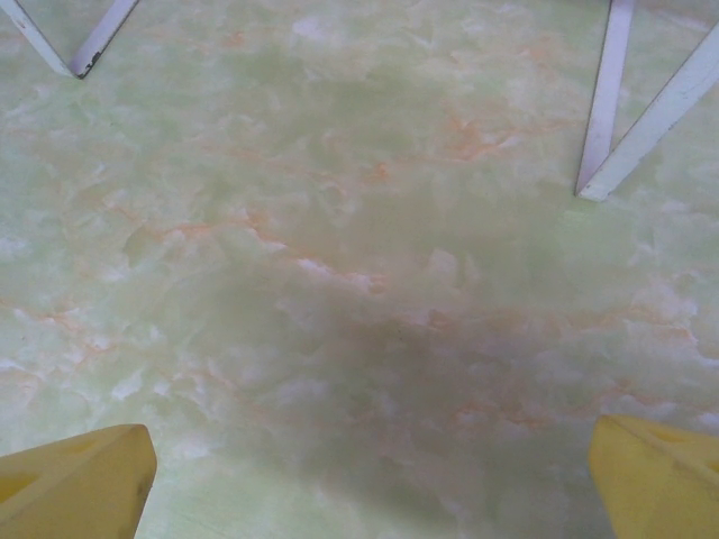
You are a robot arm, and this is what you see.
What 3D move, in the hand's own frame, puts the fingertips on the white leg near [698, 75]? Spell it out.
Right by one hundred one millimetres, up by seventy-one millimetres, forward by seventy-seven millimetres
